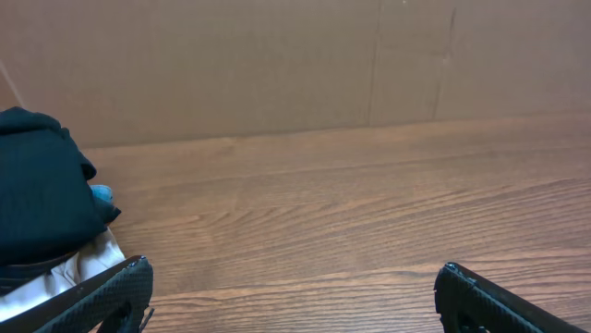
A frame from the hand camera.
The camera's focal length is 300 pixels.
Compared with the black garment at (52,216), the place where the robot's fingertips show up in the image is lower.
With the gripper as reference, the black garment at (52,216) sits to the left.
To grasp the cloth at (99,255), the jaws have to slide left.
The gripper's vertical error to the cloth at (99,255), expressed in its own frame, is 13.2 cm down.
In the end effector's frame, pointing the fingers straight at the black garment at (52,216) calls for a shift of 18.8 cm left and 6.2 cm down.
